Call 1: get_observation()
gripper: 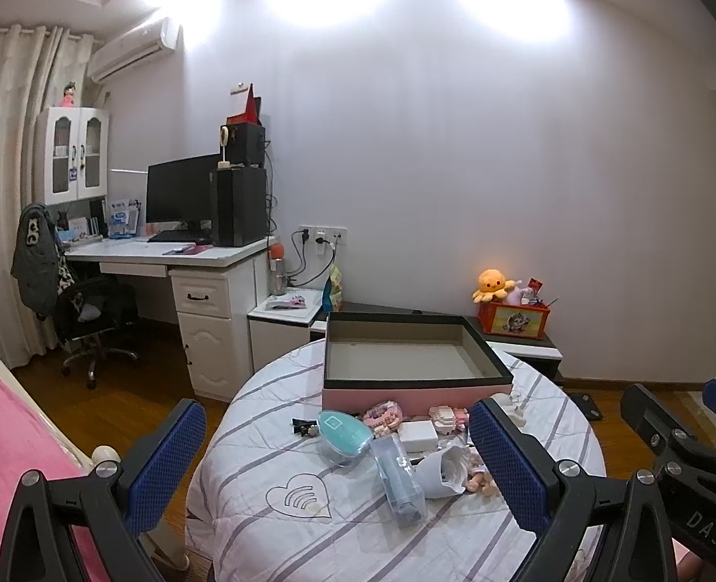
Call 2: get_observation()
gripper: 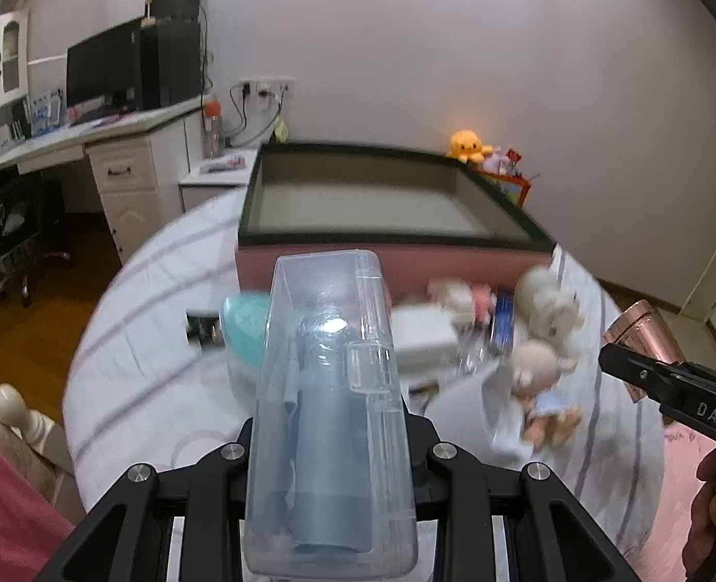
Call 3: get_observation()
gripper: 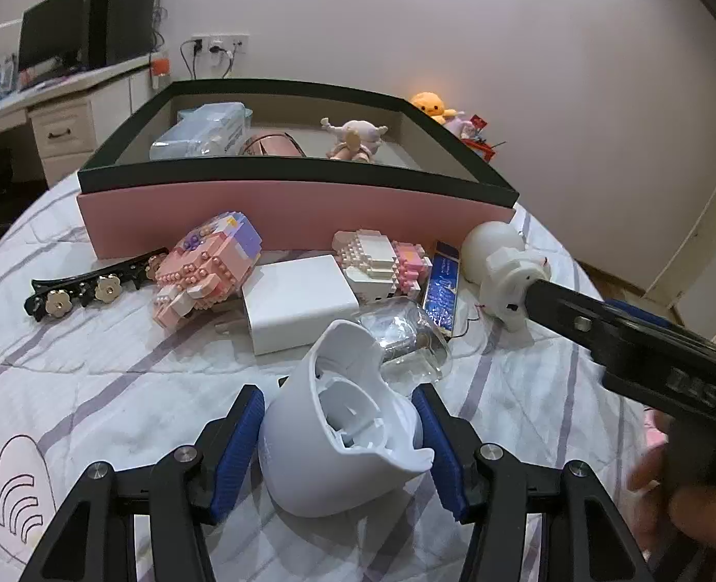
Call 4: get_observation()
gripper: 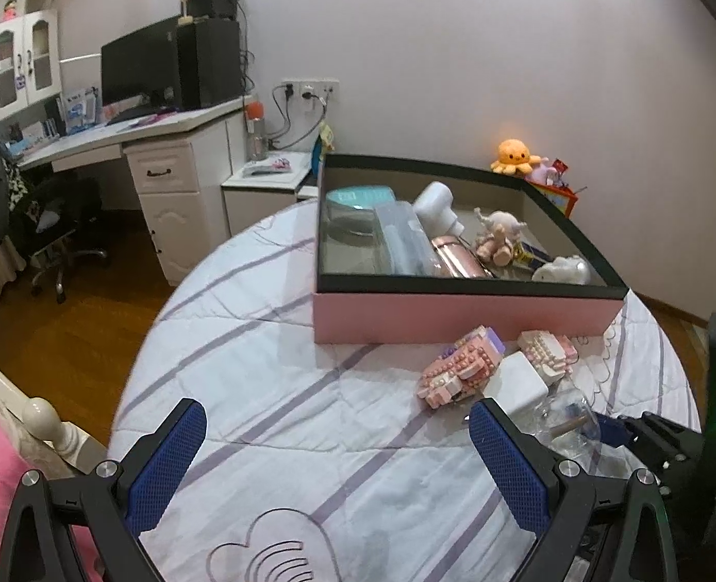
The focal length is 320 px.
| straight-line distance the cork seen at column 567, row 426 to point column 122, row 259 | 1.866 m |
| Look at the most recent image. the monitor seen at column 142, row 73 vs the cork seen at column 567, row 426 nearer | The cork |
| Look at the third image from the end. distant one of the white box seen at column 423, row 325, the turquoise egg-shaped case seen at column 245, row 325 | The white box |
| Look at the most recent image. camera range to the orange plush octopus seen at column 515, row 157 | 1.058 m |
